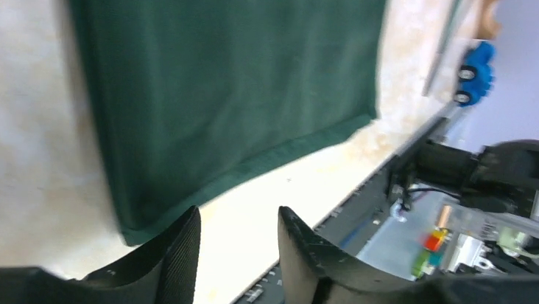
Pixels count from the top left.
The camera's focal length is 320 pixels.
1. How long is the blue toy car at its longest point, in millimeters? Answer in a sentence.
Measured along its longest side, the blue toy car is about 98 millimetres.
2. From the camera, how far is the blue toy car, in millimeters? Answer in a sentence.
The estimated depth of the blue toy car from the camera is 485 millimetres.
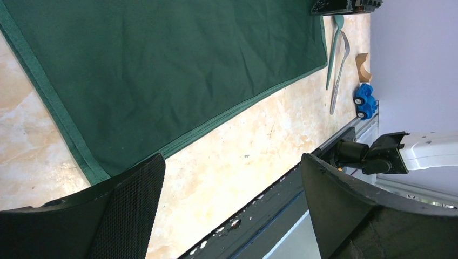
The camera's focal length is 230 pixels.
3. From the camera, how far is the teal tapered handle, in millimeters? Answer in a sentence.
The estimated depth of the teal tapered handle from the camera is 516 millimetres.
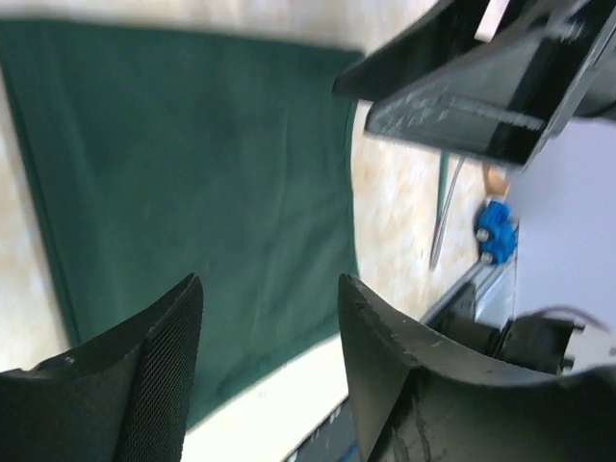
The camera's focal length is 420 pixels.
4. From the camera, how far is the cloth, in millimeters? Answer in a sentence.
The estimated depth of the cloth from the camera is 237 millimetres.
